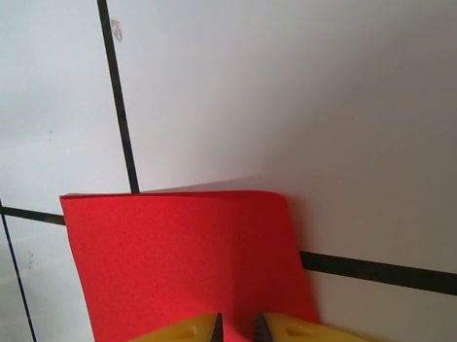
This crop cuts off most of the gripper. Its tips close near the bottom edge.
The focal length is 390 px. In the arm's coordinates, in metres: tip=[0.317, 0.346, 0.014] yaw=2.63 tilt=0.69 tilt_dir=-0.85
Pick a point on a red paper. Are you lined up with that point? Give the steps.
Red paper: at (161, 258)
Going straight down, the gripper lands at: (249, 326)
Gap right in the image ≈ -0.030 m
Gap up in the image ≈ 0.011 m
Image right, in the arm's axes = (cos(yaw), sin(yaw)) = (cos(2.63), sin(2.63)) = (-0.872, 0.490)
Image up, in the arm's axes = (-sin(yaw), cos(yaw)) = (-0.490, -0.872)
Move = gap right × image right + gap up × image up = -0.030 × (-0.872, 0.490) + 0.011 × (-0.490, -0.872) = (0.021, -0.024) m
Target = tip + move = (0.317, 0.346) + (0.021, -0.024) = (0.338, 0.322) m
Length of the move = √(0.021² + (-0.024)²) = 0.032 m
Lined up (within 0.02 m)? 0.032 ≥ 0.02, so no
